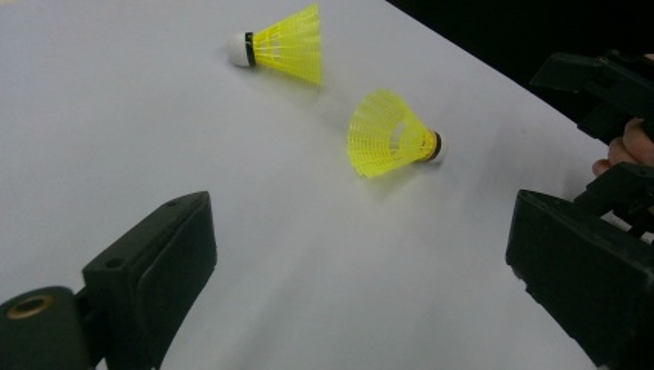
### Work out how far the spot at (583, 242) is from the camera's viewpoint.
Approximately 6.4 cm.

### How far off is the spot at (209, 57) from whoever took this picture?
Approximately 28.9 cm.

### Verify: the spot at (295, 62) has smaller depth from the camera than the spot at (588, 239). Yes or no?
No.

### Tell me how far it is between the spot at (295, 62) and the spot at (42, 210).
Approximately 19.9 cm.

